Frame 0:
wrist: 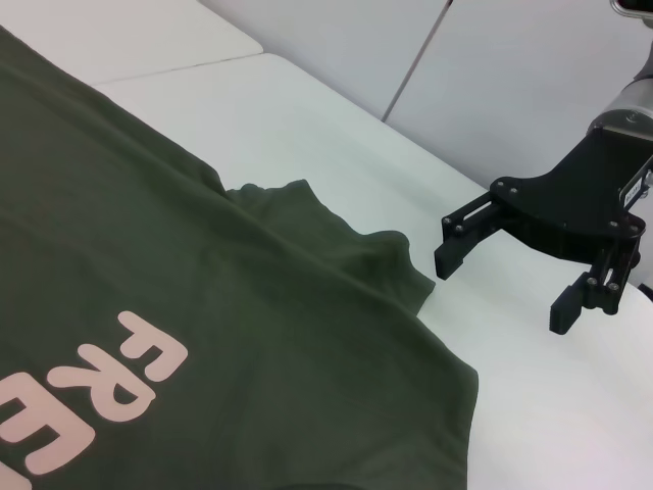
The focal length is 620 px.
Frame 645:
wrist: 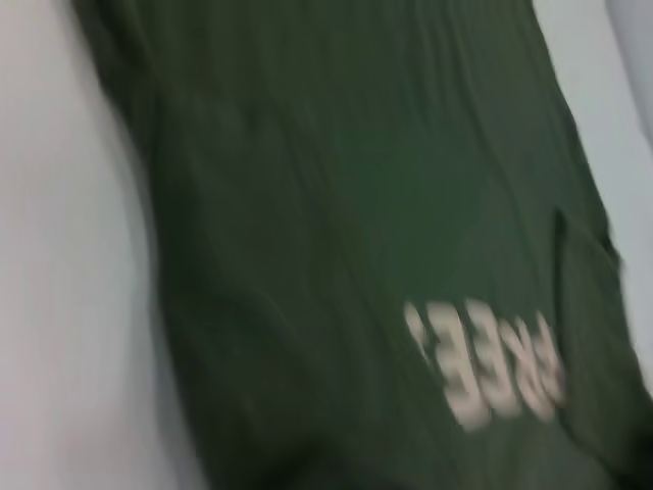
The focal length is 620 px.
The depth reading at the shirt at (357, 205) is 290 mm.
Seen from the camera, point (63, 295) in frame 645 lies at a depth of 177 mm.
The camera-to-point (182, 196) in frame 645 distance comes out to 215 mm.
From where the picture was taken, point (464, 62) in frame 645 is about 436 mm away.
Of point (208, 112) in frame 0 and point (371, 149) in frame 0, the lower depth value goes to point (208, 112) in frame 0.
